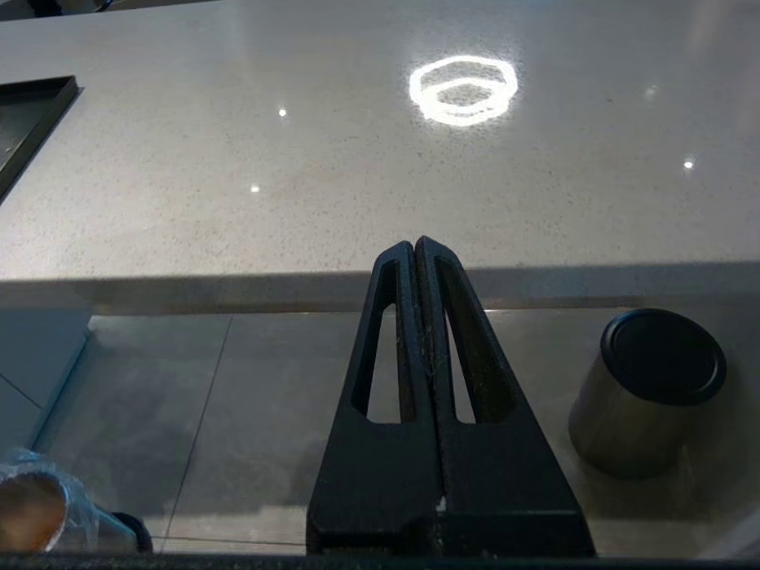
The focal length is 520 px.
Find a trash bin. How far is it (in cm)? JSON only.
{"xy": [659, 368], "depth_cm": 89.6}
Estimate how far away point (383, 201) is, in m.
0.458
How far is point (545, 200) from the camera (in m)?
0.438
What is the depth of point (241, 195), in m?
0.486
